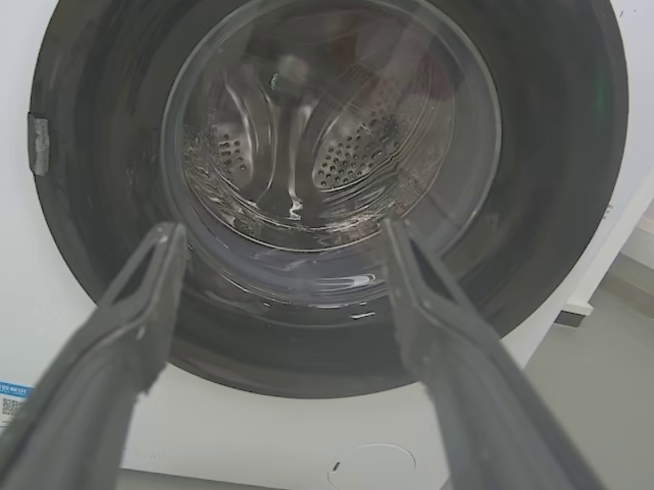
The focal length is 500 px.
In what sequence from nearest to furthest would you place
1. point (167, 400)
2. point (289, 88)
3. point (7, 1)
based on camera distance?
1. point (7, 1)
2. point (289, 88)
3. point (167, 400)

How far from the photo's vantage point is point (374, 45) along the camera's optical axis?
43.4 centimetres

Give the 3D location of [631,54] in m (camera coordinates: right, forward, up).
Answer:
(0.265, 0.434, 0.166)

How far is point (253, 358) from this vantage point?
512mm

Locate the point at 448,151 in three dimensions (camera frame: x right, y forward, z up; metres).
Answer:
(0.118, 0.493, 0.093)

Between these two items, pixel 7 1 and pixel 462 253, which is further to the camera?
pixel 462 253

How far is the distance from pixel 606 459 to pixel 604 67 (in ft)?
2.803

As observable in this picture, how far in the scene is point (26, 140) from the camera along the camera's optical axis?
1.305 feet

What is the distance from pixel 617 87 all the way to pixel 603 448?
2.808ft

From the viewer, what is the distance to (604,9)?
1.236 ft

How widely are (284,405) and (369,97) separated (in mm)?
363

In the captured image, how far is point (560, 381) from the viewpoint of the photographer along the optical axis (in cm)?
116.9

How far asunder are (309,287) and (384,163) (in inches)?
6.00

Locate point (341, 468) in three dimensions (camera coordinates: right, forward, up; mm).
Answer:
(17, 670, -286)

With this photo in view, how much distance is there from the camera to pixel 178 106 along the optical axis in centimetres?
42.6

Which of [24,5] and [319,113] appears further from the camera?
[319,113]

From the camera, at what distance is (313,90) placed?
0.463 metres

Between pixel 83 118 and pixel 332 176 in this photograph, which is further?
pixel 332 176

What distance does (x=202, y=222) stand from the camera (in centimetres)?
50.5

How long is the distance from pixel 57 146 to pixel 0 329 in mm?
237

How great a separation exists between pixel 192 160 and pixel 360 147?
0.168 meters

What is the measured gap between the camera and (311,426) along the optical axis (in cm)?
62.2

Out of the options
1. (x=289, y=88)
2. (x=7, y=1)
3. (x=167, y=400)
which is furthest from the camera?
(x=167, y=400)
